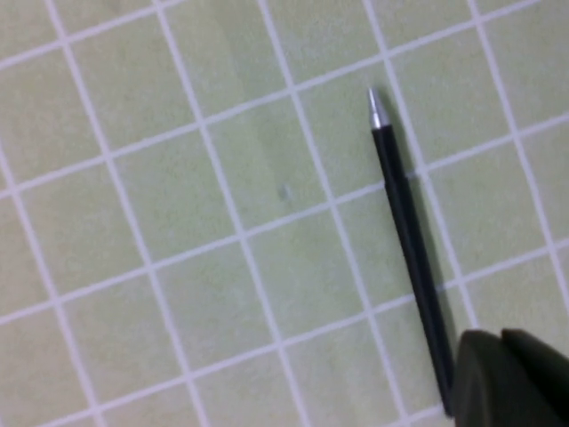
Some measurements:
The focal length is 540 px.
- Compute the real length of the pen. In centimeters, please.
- 13.1 cm
